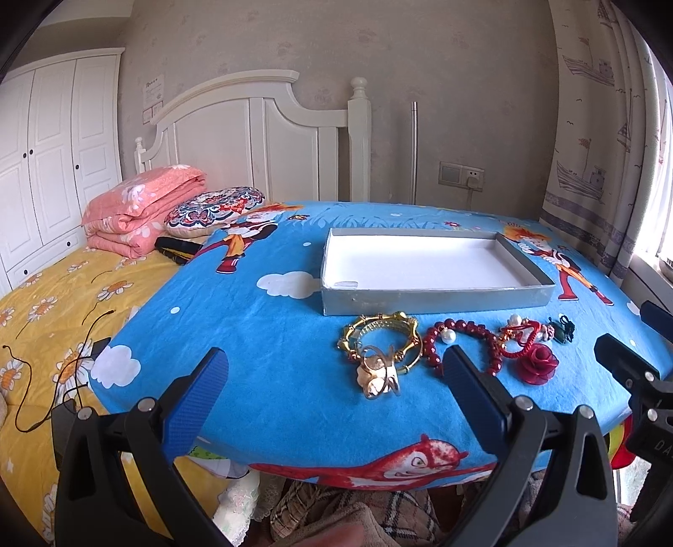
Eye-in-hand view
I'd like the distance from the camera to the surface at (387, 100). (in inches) Roughly 31.3 in from the viewpoint.
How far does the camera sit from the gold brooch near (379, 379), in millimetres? 180 mm.
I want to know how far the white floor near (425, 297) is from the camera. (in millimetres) 248 mm or so.
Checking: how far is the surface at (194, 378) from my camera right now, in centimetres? Somewhere near 7.9 cm.
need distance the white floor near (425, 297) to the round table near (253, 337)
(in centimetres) Roughly 17.4 cm in a straight line.
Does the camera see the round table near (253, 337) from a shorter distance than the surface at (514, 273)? yes
